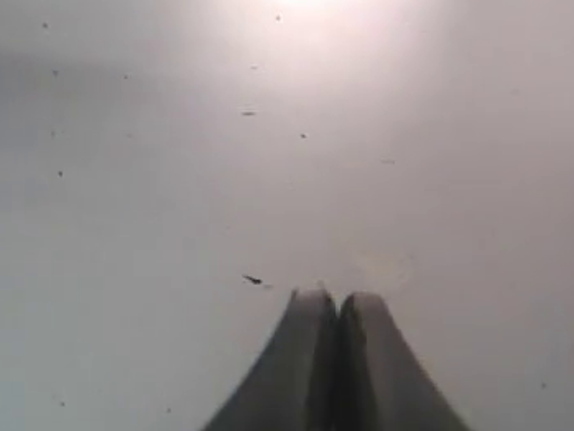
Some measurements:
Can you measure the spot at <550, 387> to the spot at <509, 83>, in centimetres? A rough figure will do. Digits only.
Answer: 21
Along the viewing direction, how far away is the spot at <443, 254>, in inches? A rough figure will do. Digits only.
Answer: 14
